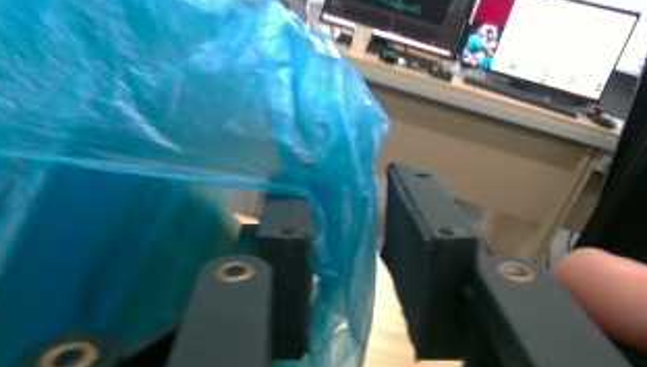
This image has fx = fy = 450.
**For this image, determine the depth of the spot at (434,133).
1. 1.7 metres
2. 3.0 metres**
1

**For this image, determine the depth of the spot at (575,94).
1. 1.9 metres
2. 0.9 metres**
1

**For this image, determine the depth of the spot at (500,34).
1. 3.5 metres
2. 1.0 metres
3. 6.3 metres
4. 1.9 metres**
4

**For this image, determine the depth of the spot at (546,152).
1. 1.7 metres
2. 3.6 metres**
1

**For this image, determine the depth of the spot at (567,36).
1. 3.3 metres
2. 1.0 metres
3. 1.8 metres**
3

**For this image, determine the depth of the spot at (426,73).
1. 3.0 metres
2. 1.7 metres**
2

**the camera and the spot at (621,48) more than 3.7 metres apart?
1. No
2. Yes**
1

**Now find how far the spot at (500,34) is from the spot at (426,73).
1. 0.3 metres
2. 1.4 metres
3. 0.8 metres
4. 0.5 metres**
4

